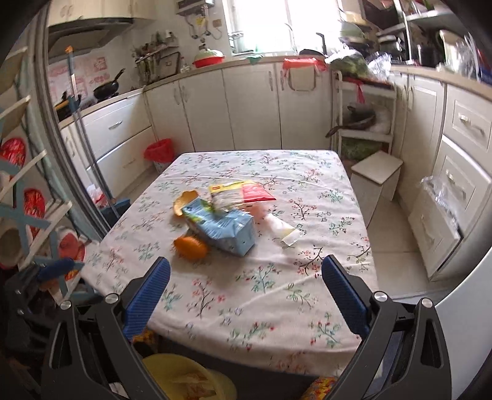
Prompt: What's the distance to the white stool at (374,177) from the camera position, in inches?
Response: 26.0in

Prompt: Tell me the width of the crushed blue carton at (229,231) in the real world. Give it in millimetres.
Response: 55mm

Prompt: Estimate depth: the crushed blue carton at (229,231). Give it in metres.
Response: 0.246m

